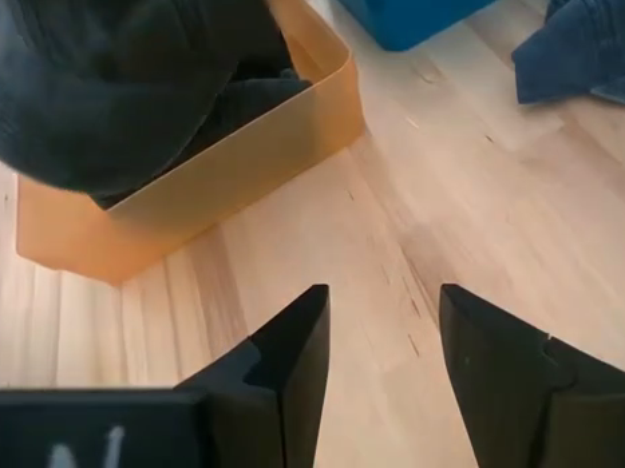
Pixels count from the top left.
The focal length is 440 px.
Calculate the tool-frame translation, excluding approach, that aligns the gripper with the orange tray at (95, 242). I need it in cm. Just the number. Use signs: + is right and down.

(-17.8, 4.9)

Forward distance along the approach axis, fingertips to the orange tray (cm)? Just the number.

16.9

